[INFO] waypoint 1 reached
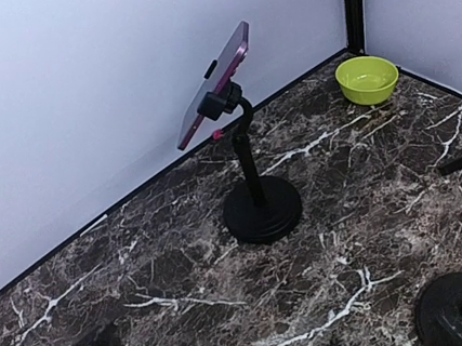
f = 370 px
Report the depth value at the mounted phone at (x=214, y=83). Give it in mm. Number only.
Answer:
361
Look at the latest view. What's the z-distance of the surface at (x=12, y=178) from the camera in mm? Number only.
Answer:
502
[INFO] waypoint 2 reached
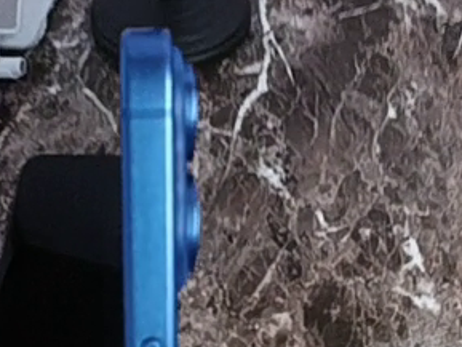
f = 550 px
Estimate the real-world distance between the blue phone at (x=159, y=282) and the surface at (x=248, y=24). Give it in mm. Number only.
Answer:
313
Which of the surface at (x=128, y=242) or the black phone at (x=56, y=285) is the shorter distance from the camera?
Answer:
surface at (x=128, y=242)
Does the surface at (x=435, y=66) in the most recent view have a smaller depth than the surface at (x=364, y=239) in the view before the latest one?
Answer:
Yep.
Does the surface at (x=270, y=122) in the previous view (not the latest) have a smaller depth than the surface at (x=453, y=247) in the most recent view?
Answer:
Nope.
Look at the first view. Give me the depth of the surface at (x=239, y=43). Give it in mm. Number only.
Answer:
327
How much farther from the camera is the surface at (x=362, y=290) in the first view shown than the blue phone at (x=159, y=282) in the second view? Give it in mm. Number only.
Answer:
336
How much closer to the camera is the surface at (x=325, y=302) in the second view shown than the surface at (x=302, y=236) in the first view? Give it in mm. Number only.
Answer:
213
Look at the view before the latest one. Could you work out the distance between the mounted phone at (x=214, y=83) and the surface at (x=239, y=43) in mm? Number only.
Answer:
51
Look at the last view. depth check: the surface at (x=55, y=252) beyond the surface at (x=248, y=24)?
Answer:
Nope.
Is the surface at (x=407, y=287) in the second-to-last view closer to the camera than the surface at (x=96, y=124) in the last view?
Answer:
Nope.
